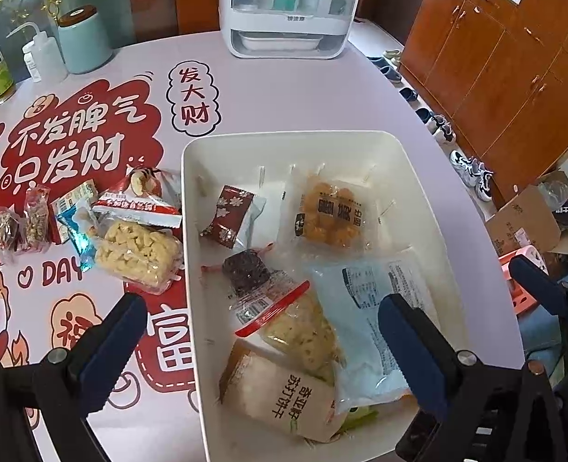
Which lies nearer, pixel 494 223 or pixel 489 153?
pixel 494 223

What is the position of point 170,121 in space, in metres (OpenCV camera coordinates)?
(-0.168, -0.162, 0.378)

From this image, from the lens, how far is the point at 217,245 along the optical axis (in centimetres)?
29.2

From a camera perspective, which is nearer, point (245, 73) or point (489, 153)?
point (245, 73)

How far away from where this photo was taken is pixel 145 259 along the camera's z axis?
0.840 feet

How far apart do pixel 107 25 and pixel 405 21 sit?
8.884ft

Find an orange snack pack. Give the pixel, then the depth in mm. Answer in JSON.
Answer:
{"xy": [329, 217], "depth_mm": 291}

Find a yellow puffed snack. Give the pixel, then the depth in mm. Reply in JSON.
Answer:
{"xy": [138, 250], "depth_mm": 260}

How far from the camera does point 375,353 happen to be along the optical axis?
0.219 m

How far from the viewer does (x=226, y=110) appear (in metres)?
0.402

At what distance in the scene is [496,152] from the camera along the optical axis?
1305 mm

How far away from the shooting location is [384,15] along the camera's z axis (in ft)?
7.305

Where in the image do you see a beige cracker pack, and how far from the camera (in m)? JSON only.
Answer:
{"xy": [280, 399], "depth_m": 0.227}

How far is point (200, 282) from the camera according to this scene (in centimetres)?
25.0

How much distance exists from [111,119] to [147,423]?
16.81 inches

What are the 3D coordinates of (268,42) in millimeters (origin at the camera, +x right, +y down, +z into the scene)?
(-21, -348, 447)

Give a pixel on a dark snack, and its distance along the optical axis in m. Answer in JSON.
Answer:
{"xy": [245, 269], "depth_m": 0.278}

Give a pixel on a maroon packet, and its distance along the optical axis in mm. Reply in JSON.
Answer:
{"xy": [231, 213], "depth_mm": 304}

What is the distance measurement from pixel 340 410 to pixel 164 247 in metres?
0.224

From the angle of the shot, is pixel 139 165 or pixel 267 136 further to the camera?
pixel 139 165

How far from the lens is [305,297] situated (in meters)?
0.261

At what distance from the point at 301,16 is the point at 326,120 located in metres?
0.203

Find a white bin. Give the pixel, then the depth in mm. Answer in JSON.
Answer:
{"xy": [294, 143], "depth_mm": 294}
